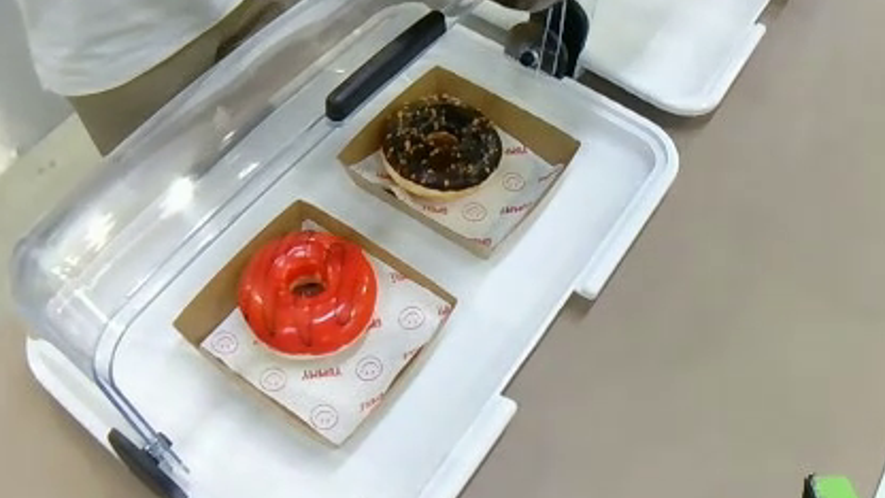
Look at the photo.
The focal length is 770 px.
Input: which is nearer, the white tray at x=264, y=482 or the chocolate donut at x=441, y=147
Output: the white tray
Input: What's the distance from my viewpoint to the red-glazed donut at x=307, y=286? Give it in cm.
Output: 49.8 centimeters
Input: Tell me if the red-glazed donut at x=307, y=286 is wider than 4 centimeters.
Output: yep
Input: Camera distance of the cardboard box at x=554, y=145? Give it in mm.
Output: 607 millimeters
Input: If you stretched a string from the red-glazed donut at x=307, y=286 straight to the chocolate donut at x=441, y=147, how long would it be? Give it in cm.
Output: 15.4 centimeters
